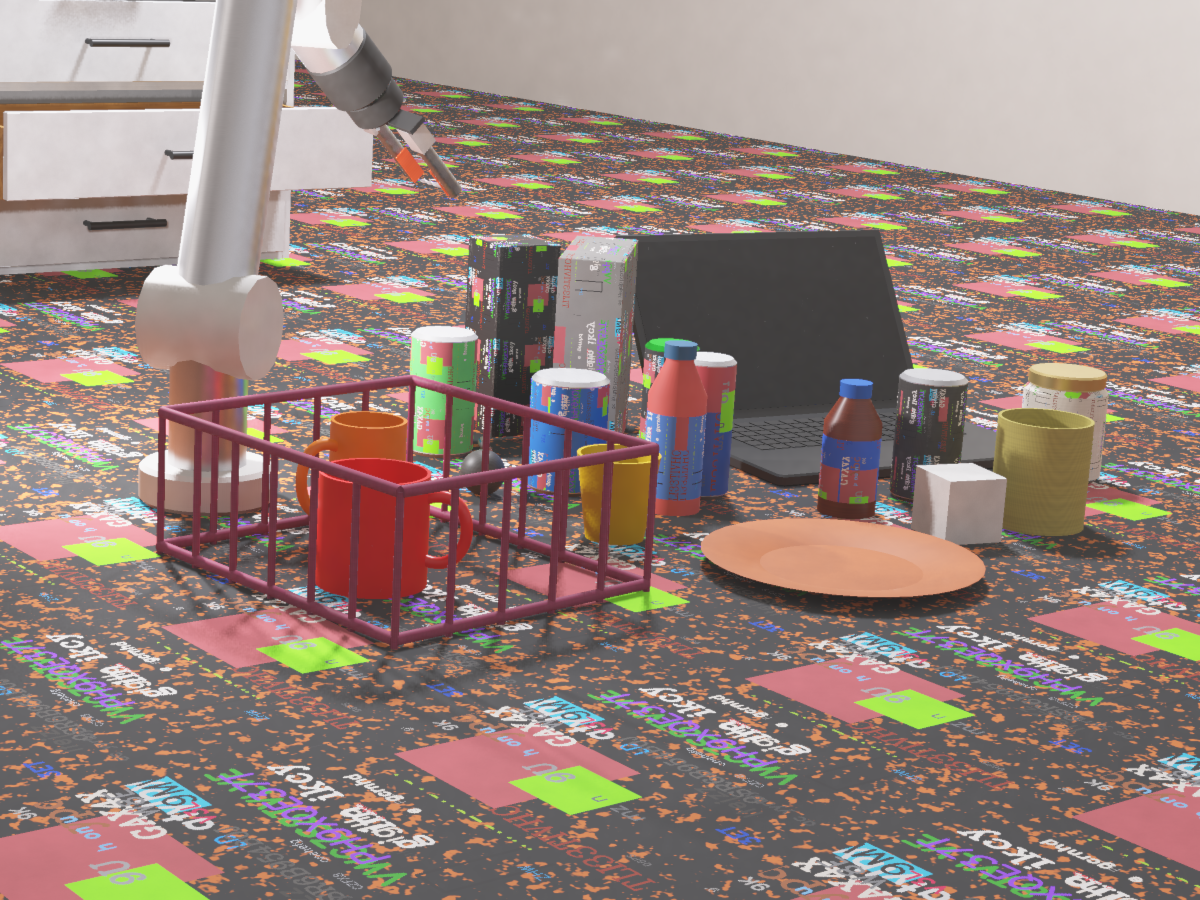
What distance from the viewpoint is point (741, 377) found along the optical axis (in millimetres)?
2621

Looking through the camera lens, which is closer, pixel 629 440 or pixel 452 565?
pixel 452 565

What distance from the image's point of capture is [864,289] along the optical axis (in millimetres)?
2738

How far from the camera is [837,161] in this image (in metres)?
5.304

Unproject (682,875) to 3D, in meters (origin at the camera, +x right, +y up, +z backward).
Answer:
(0.048, -0.250, -1.420)

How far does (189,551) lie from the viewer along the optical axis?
1985mm

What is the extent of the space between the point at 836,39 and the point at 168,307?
3544mm

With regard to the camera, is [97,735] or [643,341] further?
[643,341]

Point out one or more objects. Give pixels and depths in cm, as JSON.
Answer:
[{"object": "box", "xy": [598, 314], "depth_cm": 240.2}, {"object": "plate", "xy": [843, 557], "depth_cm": 211.0}]

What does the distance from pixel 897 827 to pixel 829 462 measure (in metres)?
0.776

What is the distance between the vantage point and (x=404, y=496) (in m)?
1.775

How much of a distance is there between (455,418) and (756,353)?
1.339 ft

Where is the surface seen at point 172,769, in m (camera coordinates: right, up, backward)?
(-0.272, -0.203, -1.538)

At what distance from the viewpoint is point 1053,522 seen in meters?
2.237

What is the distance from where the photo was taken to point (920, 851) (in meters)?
1.477

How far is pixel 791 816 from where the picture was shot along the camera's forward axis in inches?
59.89

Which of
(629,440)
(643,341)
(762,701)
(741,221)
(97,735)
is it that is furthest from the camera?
(741,221)

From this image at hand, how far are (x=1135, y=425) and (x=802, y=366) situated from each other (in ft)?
1.309
